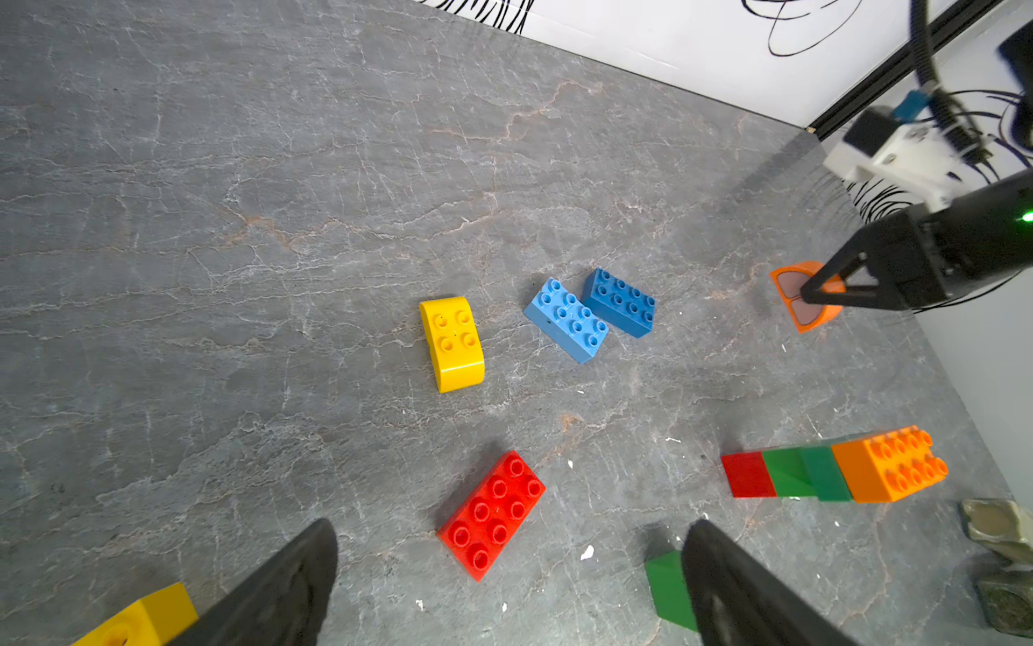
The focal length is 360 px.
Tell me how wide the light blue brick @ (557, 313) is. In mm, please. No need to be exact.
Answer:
36 millimeters.
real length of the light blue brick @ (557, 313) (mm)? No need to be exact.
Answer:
63 millimeters.
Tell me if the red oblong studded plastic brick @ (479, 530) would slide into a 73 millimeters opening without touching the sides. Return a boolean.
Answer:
True
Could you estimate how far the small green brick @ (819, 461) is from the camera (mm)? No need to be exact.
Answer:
234 millimeters.
